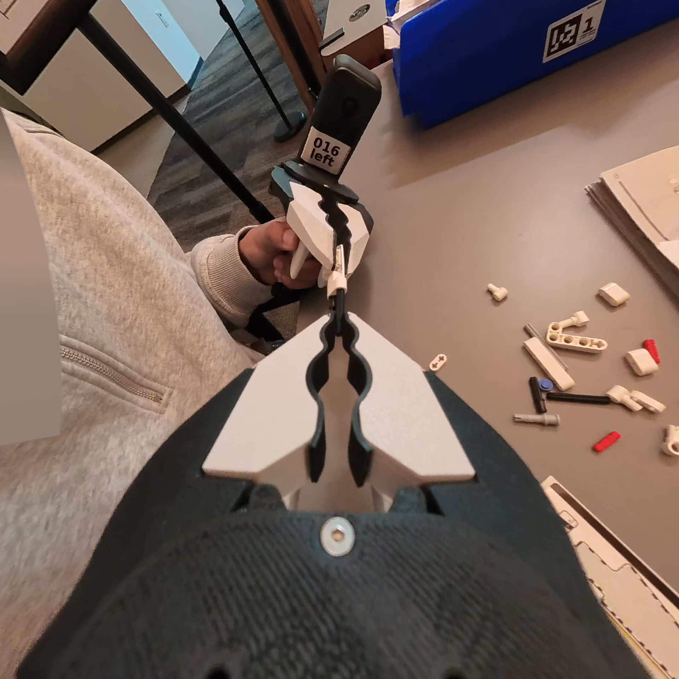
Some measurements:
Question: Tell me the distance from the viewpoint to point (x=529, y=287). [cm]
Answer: 22.2 cm

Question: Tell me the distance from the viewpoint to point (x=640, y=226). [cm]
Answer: 19.2 cm

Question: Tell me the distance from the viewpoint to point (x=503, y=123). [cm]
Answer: 28.9 cm

